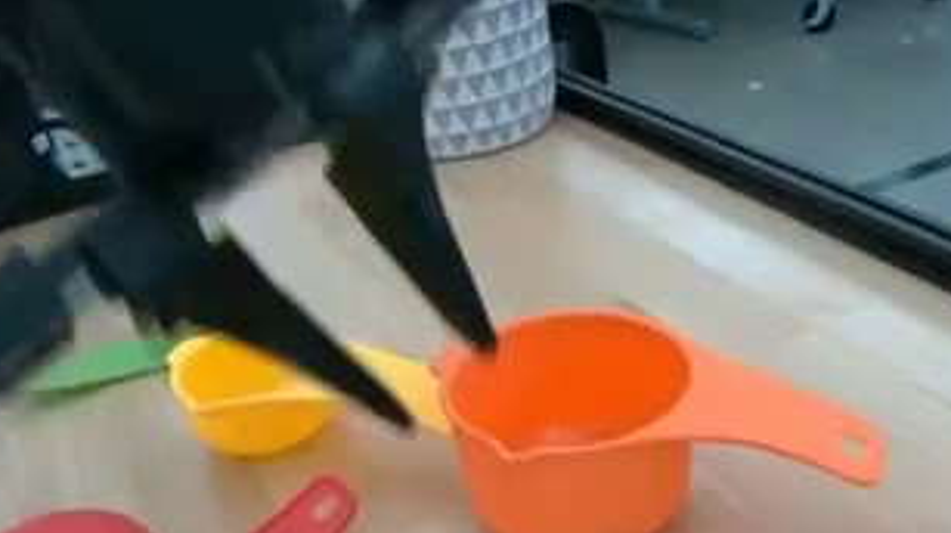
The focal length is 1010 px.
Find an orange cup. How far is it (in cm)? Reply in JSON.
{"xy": [580, 413], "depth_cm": 35.8}
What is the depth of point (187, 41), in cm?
21.2
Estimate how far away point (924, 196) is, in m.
2.36
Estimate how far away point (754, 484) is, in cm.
35.3
